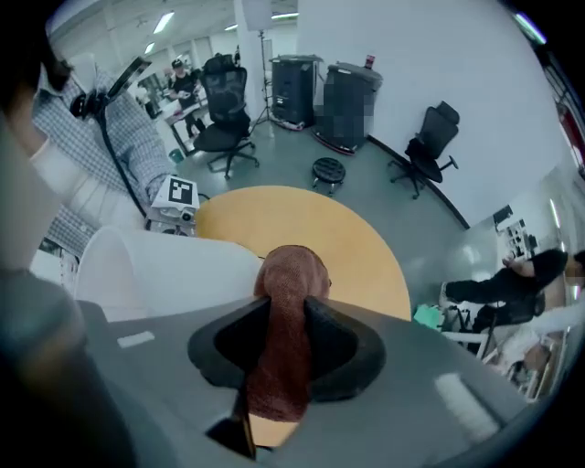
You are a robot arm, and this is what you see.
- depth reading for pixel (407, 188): 1.46 metres.
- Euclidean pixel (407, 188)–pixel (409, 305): 1.77 metres.
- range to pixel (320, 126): 1.48 metres.
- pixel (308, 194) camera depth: 0.49 metres.
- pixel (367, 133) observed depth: 1.61 metres.
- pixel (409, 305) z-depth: 0.35 metres.
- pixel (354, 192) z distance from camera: 1.38 metres.
